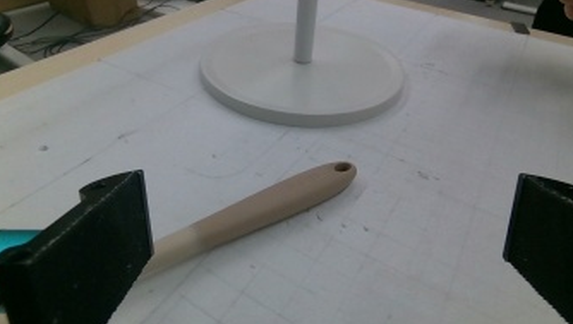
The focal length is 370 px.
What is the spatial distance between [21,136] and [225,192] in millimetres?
170

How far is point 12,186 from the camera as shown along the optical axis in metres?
0.24

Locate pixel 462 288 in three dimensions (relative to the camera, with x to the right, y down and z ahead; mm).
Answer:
(97, 70, 203)

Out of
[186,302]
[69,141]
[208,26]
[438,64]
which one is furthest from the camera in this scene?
[208,26]

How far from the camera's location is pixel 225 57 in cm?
38.5

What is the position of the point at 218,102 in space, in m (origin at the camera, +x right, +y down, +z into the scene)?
(-0.061, -0.054, 0.339)

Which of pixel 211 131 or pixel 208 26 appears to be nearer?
pixel 211 131

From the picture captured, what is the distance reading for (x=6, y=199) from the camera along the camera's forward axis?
235 mm

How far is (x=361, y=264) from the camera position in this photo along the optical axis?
212 mm

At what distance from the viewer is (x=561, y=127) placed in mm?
340

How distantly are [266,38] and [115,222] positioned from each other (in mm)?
386

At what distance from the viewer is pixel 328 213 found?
0.794 ft

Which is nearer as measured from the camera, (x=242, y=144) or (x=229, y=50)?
(x=242, y=144)

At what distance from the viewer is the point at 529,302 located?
0.653 feet

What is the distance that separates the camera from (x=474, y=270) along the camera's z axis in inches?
8.42

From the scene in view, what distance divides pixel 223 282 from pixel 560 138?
317 millimetres

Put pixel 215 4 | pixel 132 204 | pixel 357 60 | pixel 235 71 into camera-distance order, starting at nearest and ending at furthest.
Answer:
pixel 132 204 < pixel 235 71 < pixel 357 60 < pixel 215 4

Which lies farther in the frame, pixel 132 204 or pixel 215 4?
pixel 215 4

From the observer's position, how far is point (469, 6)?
2.74m

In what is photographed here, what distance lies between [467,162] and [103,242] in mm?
284

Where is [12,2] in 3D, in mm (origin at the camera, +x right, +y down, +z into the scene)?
(-1586, -925, 2169)

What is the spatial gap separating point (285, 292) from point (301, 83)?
0.698 ft

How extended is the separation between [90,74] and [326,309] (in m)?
0.32
